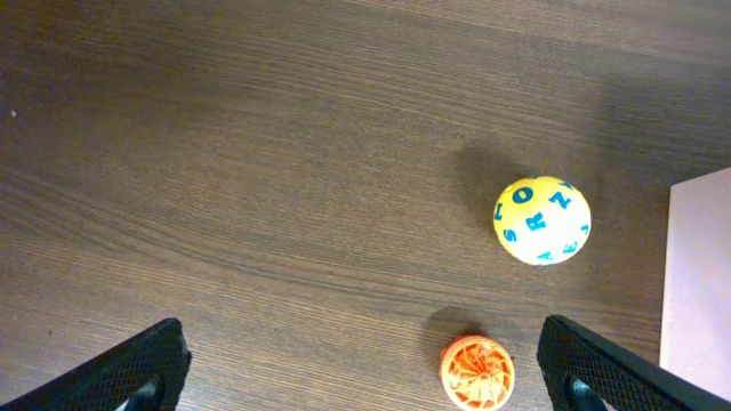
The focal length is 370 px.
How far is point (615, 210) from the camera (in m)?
0.313
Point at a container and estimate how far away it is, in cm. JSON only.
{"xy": [703, 285], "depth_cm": 25.9}
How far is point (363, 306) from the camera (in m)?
0.301
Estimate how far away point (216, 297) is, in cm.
30.4
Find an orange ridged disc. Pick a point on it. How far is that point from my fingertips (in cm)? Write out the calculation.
Where the fingertips would meet: pixel (362, 337), depth ≈ 9.5 cm
Orange ridged disc: pixel (479, 373), depth ≈ 26.2 cm
Ahead = object depth − fingertip depth = 26.2 − 9.5 = 16.7 cm
Right of the fingertips ≈ 8.1 cm
Down from the fingertips ≈ 8.5 cm
Distance = √(ahead² + right² + down²) = √(16.7² + 8.1² + 8.5²) = 20.4 cm
